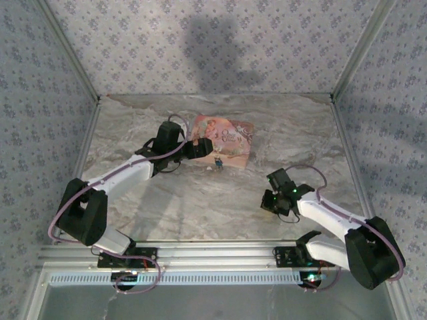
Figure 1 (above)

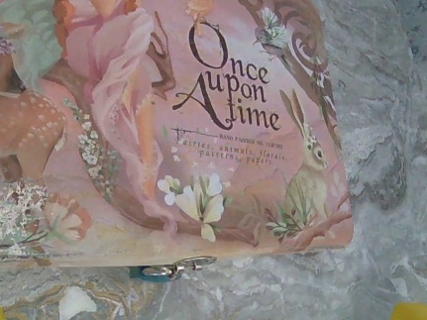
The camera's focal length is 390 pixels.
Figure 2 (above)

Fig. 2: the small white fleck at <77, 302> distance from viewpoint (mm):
212
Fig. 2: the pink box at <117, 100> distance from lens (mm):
164
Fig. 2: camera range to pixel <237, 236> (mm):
186
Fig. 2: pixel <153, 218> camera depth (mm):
160
